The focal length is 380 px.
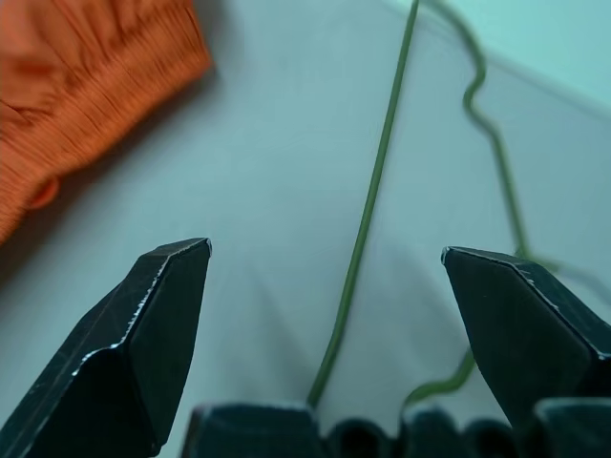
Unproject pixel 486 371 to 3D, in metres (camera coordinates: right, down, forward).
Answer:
(0.040, 0.032, 0.083)

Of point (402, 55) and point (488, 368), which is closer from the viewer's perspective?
point (488, 368)

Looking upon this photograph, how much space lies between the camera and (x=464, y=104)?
17.8 cm

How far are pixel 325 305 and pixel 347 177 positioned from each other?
0.054 meters

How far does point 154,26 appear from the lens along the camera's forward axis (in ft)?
0.500

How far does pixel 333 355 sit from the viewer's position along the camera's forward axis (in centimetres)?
12.9

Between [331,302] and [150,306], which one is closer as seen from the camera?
[150,306]

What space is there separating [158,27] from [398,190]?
117 mm

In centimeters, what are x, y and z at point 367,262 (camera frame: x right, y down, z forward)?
(2.4, 1.4, 14.3)

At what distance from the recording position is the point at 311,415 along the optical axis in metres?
0.060

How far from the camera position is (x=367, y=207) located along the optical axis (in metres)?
0.152

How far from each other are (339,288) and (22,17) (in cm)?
15.0

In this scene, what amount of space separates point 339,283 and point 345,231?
2.1cm

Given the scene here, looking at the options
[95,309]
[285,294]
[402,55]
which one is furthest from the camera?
[402,55]

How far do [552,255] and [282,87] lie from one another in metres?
0.131

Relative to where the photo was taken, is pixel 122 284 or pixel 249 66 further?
pixel 249 66

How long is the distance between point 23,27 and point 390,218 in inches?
5.98

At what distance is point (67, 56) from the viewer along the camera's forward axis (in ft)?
0.472

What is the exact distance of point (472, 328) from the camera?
90 mm

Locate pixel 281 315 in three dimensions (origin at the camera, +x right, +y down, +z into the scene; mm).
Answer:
(-7, 30, 131)

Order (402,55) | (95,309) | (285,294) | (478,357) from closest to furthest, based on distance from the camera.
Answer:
(95,309), (478,357), (285,294), (402,55)

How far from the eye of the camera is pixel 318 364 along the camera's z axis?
12.7 centimetres

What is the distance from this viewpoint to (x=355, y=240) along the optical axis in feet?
0.478
